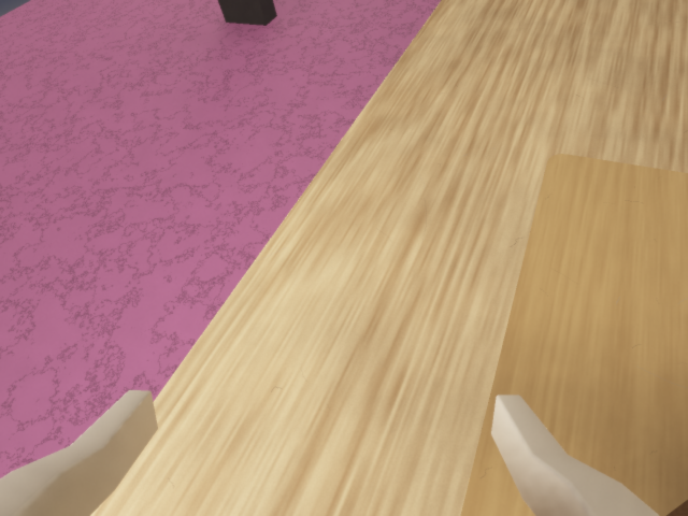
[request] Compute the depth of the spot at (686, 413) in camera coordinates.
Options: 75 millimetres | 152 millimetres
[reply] 152 millimetres
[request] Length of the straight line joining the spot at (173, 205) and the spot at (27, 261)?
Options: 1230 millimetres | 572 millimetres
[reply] 572 millimetres
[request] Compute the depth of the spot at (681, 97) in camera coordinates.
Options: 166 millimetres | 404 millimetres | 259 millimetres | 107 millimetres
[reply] 259 millimetres
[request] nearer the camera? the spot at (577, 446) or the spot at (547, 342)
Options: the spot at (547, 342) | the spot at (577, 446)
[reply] the spot at (577, 446)
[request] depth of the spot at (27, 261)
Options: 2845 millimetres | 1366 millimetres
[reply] 1366 millimetres
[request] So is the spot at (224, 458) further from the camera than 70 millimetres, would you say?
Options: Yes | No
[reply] Yes
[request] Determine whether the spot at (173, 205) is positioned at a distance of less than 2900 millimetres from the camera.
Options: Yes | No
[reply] Yes
